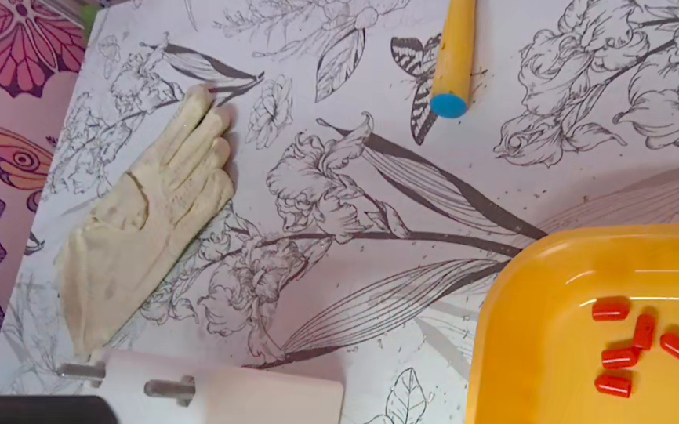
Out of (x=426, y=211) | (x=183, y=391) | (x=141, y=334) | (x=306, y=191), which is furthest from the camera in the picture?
(x=141, y=334)

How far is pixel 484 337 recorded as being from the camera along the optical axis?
0.780ft

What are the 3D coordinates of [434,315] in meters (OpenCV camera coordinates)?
(0.062, 0.062, 0.334)

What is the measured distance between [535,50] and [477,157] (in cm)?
7.8

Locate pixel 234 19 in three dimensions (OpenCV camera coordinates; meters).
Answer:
(-0.094, -0.173, 0.585)

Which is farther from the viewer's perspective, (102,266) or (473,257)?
(102,266)

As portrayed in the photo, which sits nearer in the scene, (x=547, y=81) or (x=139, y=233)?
(x=547, y=81)

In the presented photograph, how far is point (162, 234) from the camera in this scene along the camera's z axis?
0.529 m

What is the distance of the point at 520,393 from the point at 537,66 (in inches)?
8.00

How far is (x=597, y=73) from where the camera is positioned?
315 mm

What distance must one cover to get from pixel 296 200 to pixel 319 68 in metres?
0.112

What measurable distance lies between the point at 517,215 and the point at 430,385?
11.5 cm

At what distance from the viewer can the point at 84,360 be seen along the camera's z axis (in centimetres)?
55.0

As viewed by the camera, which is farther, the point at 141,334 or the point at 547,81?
the point at 141,334

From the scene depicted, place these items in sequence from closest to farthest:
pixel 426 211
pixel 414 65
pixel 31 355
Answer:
pixel 426 211, pixel 414 65, pixel 31 355

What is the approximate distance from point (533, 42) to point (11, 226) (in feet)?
2.231

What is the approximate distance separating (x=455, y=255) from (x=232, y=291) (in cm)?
20.5

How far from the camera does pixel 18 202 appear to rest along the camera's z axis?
2.539ft

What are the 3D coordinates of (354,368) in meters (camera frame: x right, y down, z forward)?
(0.012, 0.100, 0.360)

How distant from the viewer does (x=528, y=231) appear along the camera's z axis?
0.311 meters

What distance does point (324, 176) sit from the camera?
1.433 feet

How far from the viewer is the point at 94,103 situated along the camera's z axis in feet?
2.324

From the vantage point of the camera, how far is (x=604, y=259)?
0.235 meters
